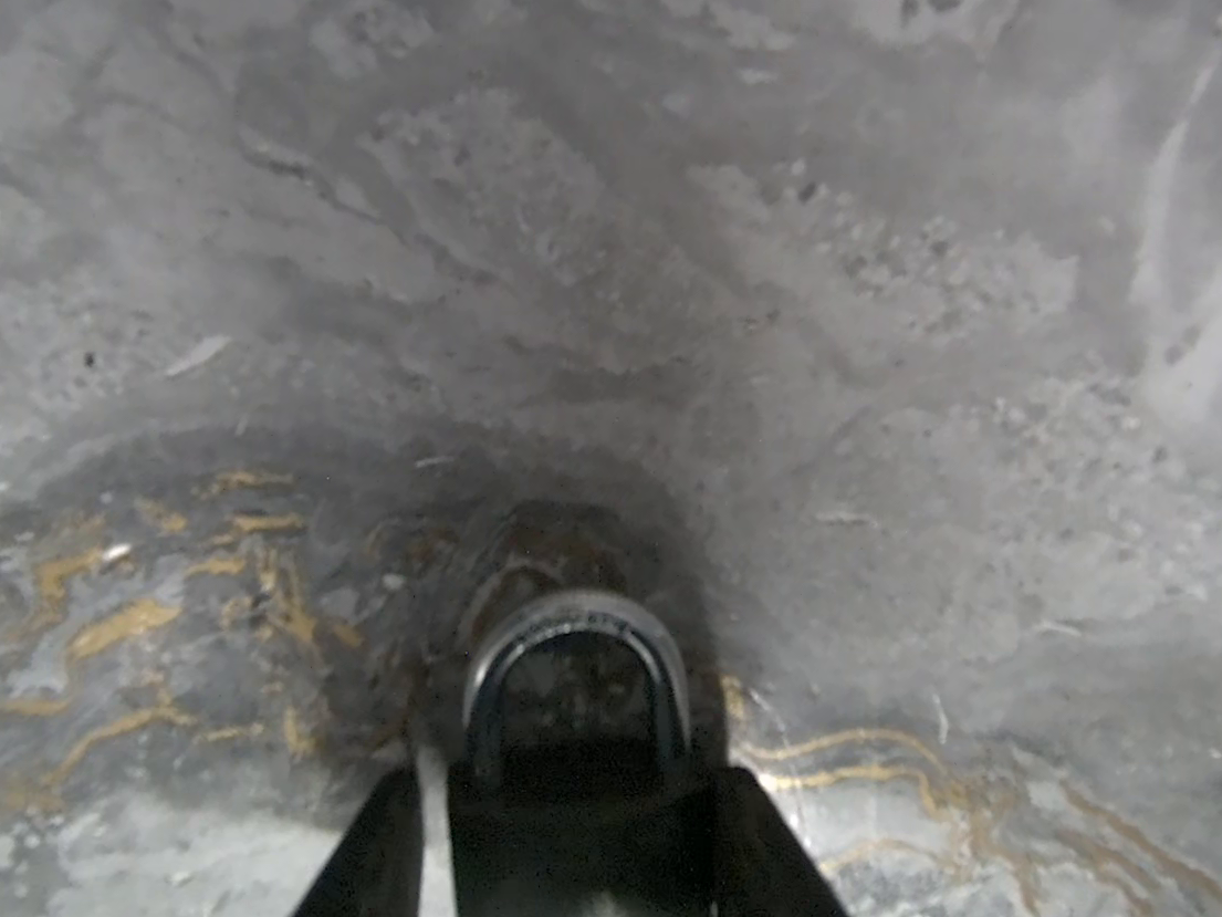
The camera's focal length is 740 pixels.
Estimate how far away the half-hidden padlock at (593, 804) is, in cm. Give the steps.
Real size ~ 3.0 cm
Opposite edges: (449, 807), (710, 803)
Size in the image = sqrt((710 - 449)**2 + (807 - 803)**2) = 261 px
Distance from the camera = focal length * real size / size in the image = 740 * 3.0 / 261 = 8.5 cm
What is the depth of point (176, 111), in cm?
7.9
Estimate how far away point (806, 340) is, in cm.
8.7
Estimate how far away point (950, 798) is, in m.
0.102
